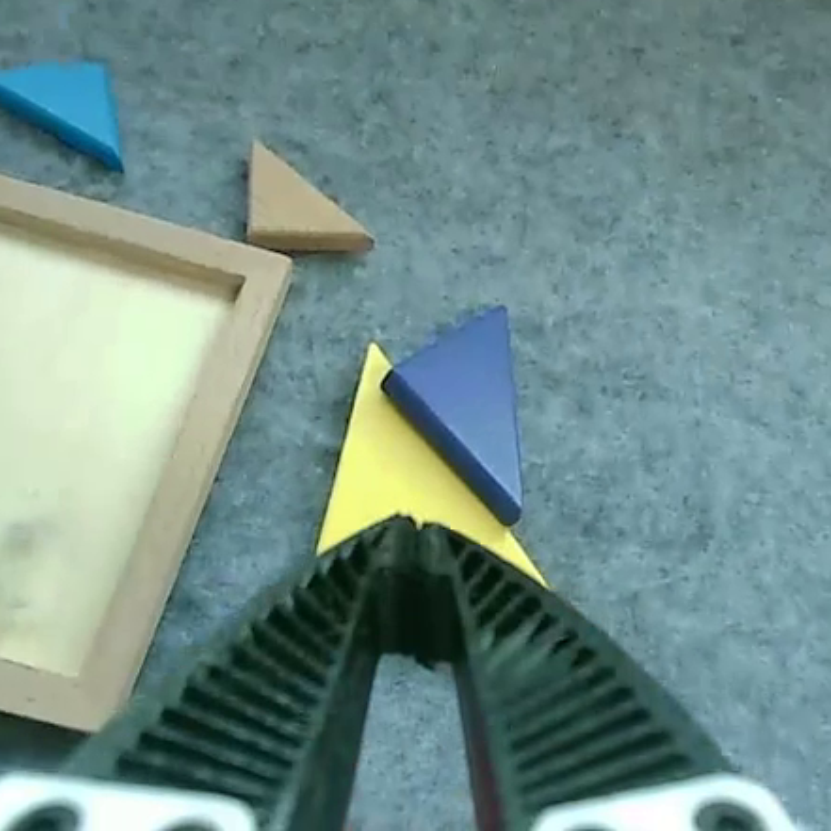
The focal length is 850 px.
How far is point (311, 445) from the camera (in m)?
0.213
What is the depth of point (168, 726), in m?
0.083
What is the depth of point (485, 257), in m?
0.251
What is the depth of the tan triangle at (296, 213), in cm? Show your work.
Real size ≈ 2.2 cm
Endpoints: (269, 248), (317, 188)
Size in pixels = sqrt((317 - 269)^2 + (248 - 188)^2) = 77 px
Distance from the camera = focal length * real size / size in pixels = 850 * 2.2 / 77 = 24.3 cm
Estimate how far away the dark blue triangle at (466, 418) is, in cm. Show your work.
Real size ≈ 2.8 cm
Endpoints: (410, 423), (517, 415)
Size in pixels = sqrt((517 - 410)^2 + (423 - 415)^2) = 107 px
Distance from the camera = focal length * real size / size in pixels = 850 * 2.8 / 107 = 22.2 cm
